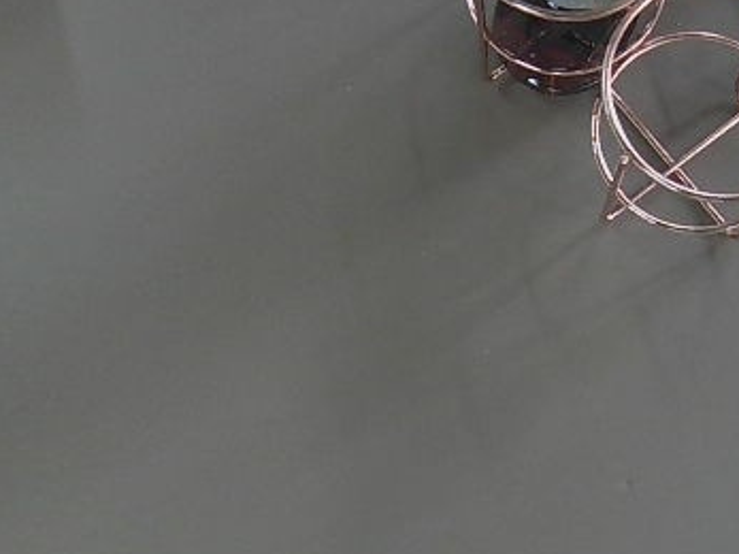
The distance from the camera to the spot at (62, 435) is 473 mm.
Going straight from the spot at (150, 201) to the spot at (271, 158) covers 61 mm.
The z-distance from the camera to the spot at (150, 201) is 486 mm.
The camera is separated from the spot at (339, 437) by 454 mm.
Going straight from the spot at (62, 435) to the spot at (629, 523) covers 260 mm.
